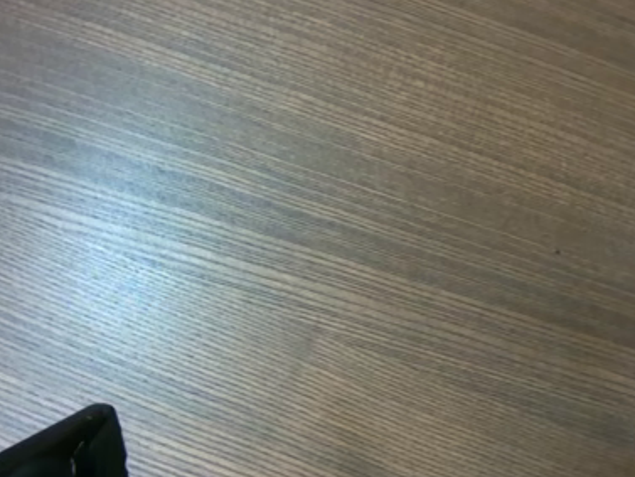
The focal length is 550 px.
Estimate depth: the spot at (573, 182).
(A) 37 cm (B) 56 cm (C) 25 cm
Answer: C
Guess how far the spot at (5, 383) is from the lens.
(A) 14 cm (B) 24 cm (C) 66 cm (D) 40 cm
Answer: B
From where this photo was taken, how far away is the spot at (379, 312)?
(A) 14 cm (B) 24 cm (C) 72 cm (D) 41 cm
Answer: B
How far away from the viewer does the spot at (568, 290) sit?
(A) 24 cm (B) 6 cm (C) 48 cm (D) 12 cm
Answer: A
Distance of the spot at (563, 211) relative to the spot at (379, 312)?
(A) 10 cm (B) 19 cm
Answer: A
